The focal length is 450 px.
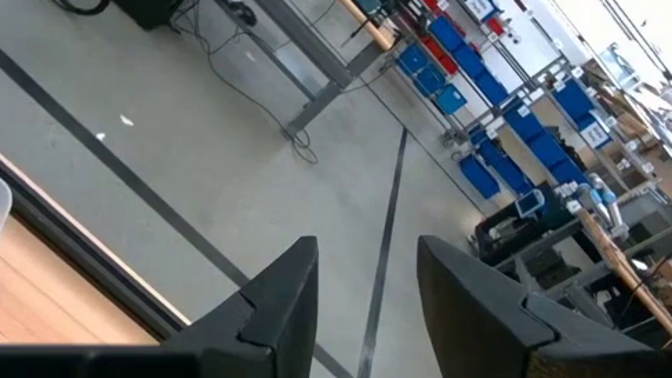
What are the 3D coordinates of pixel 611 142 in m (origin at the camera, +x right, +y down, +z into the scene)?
(2.797, -0.470, 4.513)

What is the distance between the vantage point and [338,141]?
332.8 centimetres

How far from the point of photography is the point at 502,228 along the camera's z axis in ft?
13.002

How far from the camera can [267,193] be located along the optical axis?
2.253 metres

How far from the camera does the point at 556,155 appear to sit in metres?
4.584

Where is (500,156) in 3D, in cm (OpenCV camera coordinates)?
(174.6, -34.7, 475.8)

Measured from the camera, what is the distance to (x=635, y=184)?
4582mm

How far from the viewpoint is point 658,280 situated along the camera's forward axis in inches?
130.39

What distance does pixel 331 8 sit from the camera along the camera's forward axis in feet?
8.541

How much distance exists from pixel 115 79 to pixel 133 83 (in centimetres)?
8.6

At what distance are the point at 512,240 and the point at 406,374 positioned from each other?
1932 millimetres

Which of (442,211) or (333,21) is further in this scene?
(442,211)

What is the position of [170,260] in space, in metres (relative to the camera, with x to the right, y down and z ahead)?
(-0.581, 0.249, 1.578)

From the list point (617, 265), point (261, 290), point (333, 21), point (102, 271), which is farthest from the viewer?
point (617, 265)

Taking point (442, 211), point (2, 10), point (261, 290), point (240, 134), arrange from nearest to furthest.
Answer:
1. point (261, 290)
2. point (2, 10)
3. point (240, 134)
4. point (442, 211)

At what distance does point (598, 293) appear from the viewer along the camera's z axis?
3.209 meters

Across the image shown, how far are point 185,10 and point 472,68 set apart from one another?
2987 millimetres

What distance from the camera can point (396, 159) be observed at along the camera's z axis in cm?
404.0

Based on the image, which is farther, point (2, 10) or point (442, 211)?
point (442, 211)

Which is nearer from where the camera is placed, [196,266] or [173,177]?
[196,266]

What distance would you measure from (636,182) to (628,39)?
56.93 inches

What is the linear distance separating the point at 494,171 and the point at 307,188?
2.993m

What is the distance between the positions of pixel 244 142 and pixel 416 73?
271.4 centimetres
